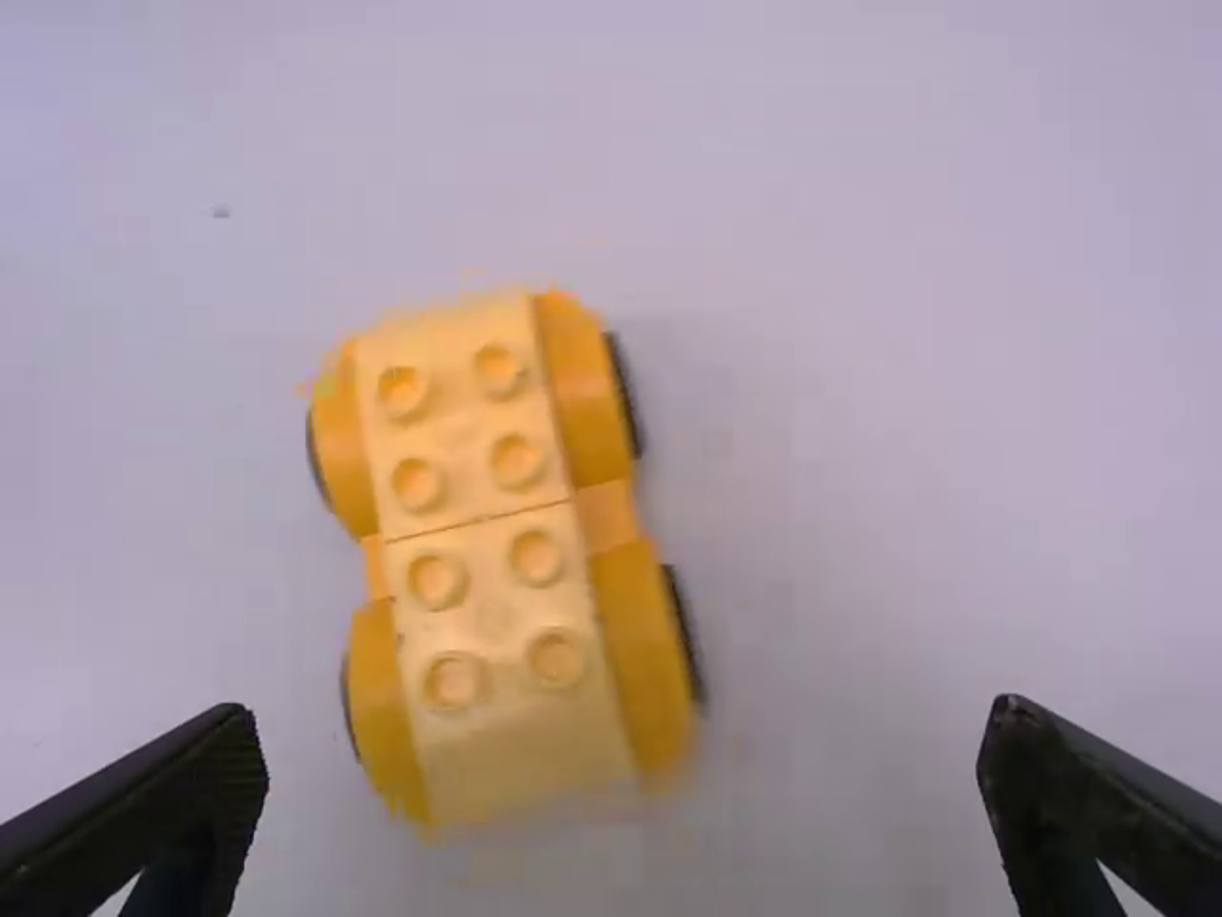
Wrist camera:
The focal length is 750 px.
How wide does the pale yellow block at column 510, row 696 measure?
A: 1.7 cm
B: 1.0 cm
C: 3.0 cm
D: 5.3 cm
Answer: C: 3.0 cm
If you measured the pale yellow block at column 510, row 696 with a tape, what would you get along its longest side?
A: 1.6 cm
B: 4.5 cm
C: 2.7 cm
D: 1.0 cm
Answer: B: 4.5 cm
